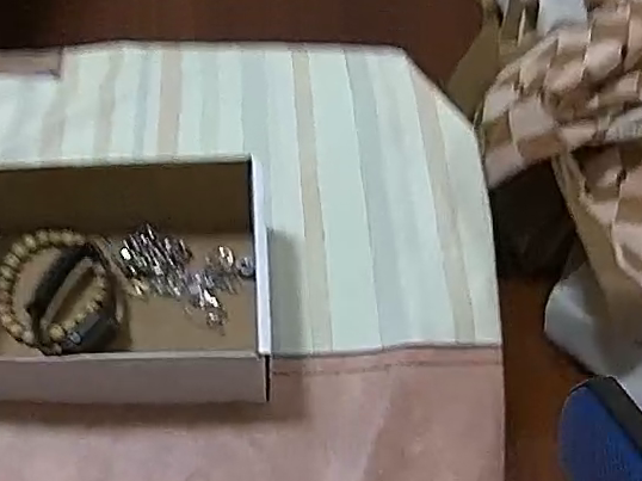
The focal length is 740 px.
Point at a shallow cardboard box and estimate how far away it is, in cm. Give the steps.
Location: (81, 195)
Opposite edges: (95, 165), (95, 404)
Apparent size = 404 − 165 = 239 px
Real size ≈ 13.7 cm
Distance from the camera = focal length × real size / apparent size = 740 × 13.7 / 239 = 42.4 cm
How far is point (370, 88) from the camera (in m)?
0.53
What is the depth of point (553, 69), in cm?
76.8
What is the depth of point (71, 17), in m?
1.27
